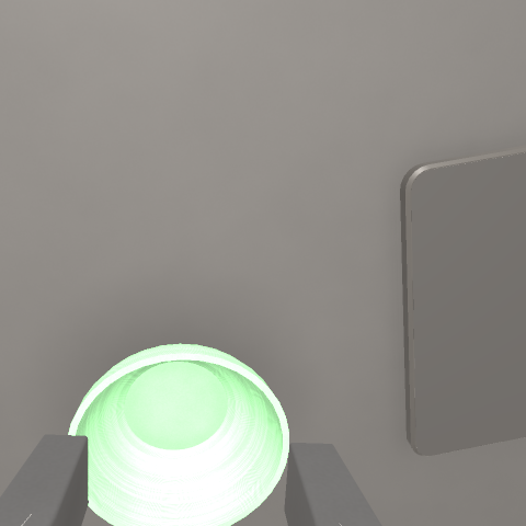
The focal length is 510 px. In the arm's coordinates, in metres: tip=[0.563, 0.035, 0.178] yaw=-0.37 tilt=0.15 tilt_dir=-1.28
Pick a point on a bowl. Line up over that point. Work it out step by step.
Bowl: at (181, 438)
Spot straight below the gripper: (168, 272)
Error right in the picture ≈ 0.007 m
Error up in the picture ≈ -0.088 m
Picture right, in the arm's axes = (cos(yaw), sin(yaw)) = (cos(-0.37), sin(-0.37)) = (0.932, -0.362)
Picture up, in the arm's axes = (-sin(yaw), cos(yaw)) = (0.362, 0.932)
Move = error right × picture right + error up × picture up = 0.007 × (0.932, -0.362) + (-0.088) × (0.362, 0.932) = (-0.025, -0.085) m
Target = tip + move = (0.563, 0.035) + (-0.025, -0.085) = (0.538, -0.050) m
Distance to move = √((-0.025)² + (-0.085)²) = 0.089 m
Lined up before the move (within 0.02 m)? 0.089 ≥ 0.02, so no
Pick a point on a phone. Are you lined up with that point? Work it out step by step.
Phone: at (477, 298)
Spot straight below the gripper: (168, 272)
Error right in the picture ≈ 0.147 m
Error up in the picture ≈ -0.009 m
Picture right, in the arm's axes = (cos(yaw), sin(yaw)) = (cos(-0.37), sin(-0.37)) = (0.932, -0.362)
Picture up, in the arm's axes = (-sin(yaw), cos(yaw)) = (0.362, 0.932)
Move = error right × picture right + error up × picture up = 0.147 × (0.932, -0.362) + (-0.009) × (0.362, 0.932) = (0.134, -0.062) m
Target = tip + move = (0.563, 0.035) + (0.134, -0.062) = (0.697, -0.027) m
Distance to move = √(0.134² + (-0.062)²) = 0.148 m
Lined up (within 0.02 m)? 0.148 ≥ 0.02, so no
